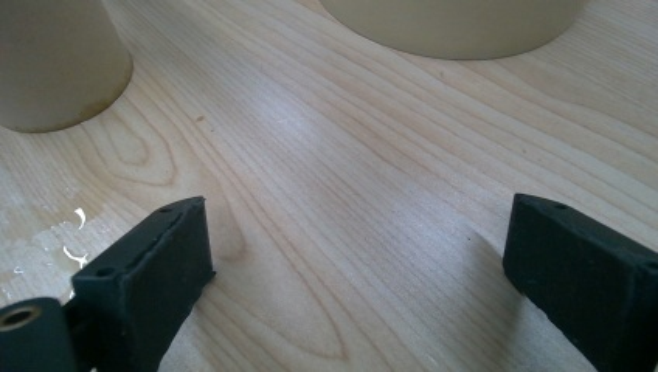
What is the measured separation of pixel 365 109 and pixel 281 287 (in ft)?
0.231

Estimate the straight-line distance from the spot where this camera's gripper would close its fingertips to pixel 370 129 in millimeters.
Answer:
31

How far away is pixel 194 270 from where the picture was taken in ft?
0.256

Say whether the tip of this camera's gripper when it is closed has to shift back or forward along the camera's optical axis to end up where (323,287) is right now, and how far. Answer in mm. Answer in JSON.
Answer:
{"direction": "back", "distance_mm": 17}

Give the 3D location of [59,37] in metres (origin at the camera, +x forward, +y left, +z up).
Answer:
(0.101, 0.081, 0.045)

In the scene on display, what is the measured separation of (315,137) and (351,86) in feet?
0.092

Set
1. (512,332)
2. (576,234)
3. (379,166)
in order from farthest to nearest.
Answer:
(379,166) → (512,332) → (576,234)

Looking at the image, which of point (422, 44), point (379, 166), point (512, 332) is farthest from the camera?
point (422, 44)

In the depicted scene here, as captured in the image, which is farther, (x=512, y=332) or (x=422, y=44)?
(x=422, y=44)

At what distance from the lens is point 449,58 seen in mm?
137

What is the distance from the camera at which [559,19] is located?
134mm

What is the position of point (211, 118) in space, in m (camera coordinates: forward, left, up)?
(0.123, 0.042, 0.025)

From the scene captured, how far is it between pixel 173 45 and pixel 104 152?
0.183 feet

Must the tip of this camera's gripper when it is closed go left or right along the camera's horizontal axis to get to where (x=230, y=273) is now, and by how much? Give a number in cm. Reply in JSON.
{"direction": "left", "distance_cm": 3.7}

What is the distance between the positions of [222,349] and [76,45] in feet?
0.342

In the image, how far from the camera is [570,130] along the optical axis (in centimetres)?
12.1

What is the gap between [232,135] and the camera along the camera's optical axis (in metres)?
0.120

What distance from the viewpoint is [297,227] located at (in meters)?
0.104

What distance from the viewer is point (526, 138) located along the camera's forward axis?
0.120m

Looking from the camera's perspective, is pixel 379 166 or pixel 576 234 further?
pixel 379 166

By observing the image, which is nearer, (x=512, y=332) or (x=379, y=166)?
(x=512, y=332)

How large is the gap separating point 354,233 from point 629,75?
0.430ft

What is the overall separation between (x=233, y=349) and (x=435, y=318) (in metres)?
0.054

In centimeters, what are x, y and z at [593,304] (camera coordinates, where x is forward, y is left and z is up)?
(6.2, -5.0, -2.2)

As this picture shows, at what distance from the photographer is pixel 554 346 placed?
0.289 feet

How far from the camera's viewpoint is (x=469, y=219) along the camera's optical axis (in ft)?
0.344

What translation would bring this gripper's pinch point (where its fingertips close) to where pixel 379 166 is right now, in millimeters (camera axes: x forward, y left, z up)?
(2, -8, 15)
